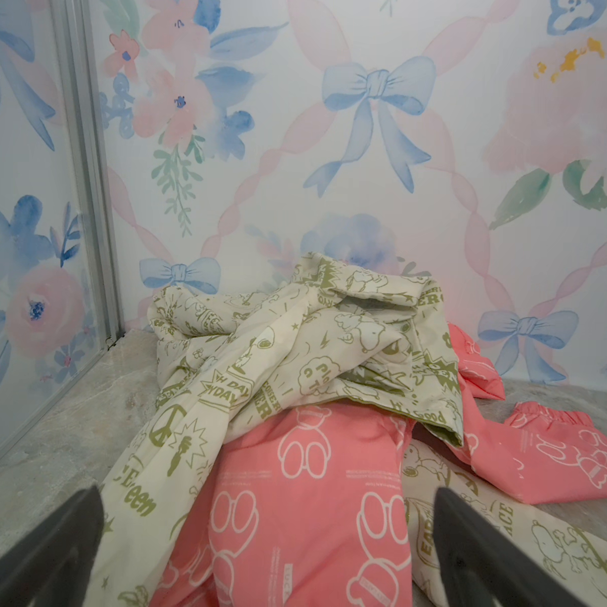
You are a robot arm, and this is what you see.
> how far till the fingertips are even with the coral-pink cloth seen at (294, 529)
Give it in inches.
3.0in forward.
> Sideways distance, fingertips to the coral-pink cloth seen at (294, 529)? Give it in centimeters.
For the coral-pink cloth seen at (294, 529): 2.1cm to the right.
